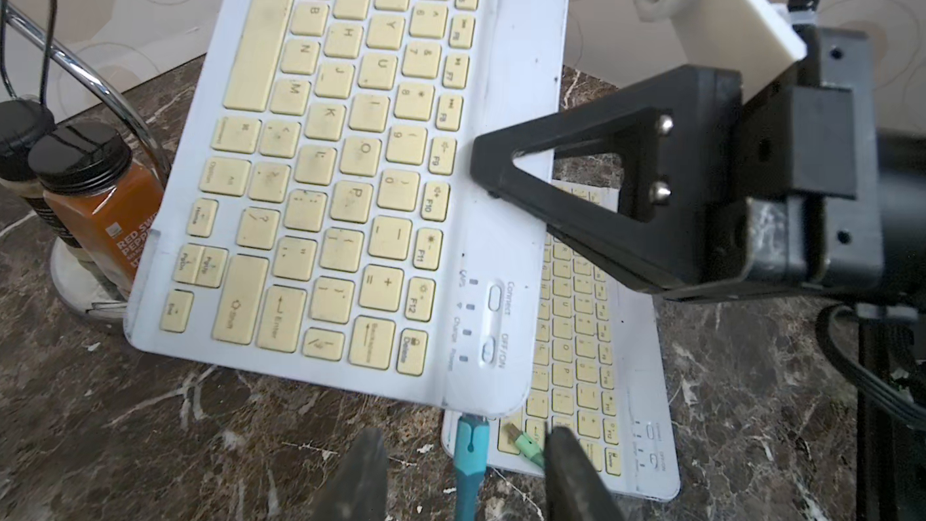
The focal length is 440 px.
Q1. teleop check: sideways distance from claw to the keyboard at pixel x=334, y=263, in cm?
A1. 4.5 cm to the left

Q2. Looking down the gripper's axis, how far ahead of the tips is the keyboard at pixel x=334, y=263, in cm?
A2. 6.8 cm

